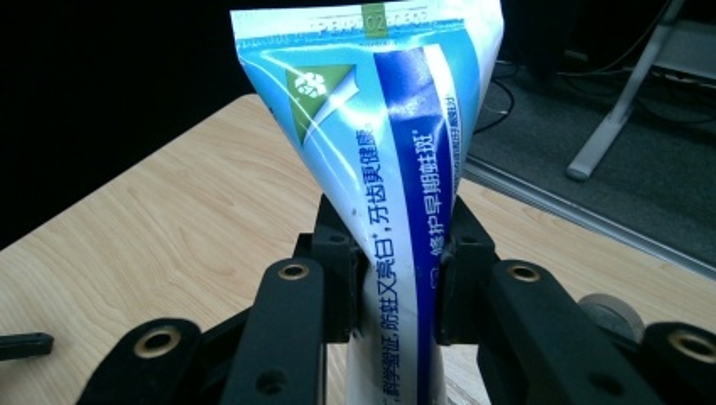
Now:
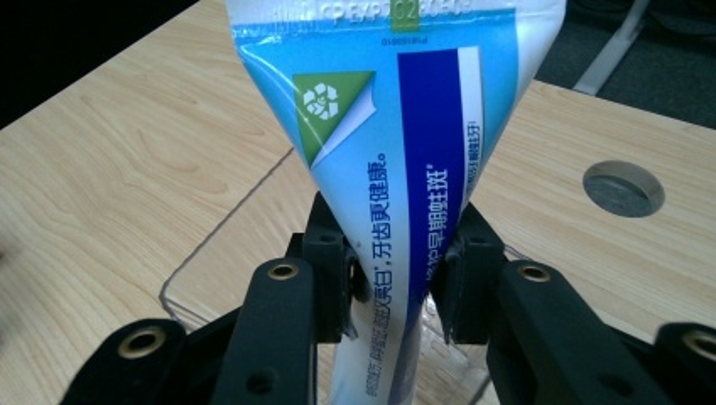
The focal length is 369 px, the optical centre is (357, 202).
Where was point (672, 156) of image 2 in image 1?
[652, 292]
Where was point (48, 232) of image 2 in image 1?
[96, 326]
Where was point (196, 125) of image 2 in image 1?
[233, 228]
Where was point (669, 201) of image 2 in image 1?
hidden
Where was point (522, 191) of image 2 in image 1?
hidden
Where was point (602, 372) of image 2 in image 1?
on the gripper
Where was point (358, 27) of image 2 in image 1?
moved
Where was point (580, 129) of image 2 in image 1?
[572, 259]
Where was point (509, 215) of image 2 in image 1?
hidden
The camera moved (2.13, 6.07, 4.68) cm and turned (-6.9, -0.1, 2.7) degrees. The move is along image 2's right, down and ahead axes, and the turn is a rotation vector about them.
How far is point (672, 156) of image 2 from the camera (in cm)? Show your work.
Match in image 1: (652, 292)
Lens distortion: small
With the camera's turn undone = (652, 292) rotated by (6.9, 0.1, -2.7) degrees = (650, 233)
Parallax in y = 233 − 156 = 77 px
Pixels from centre = 233 − 202 = 31 px
Depth = (focal length × move down − pixels from centre × move ahead) / parallax = (369 × 6.07 − 31 × 4.68) / 77 = (2239.83 − 145.08) / 77 = 2094.75 / 77 = 27.2 cm
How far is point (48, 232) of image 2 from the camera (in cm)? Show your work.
Match in image 1: (96, 326)
Lens distortion: small
With the camera's turn undone = (96, 326) rotated by (6.9, 0.1, -2.7) degrees = (111, 290)
Parallax in x = 111 − 48 = 63 px
Pixels from centre = 111 − 357 = -246 px
Depth = (focal length × move right − pixels from centre × move ahead) / parallax = (369 × 2.13 − (-246) × 4.68) / 63 = (785.97 − (-1151.28)) / 63 = 1937.25 / 63 = 30.8 cm
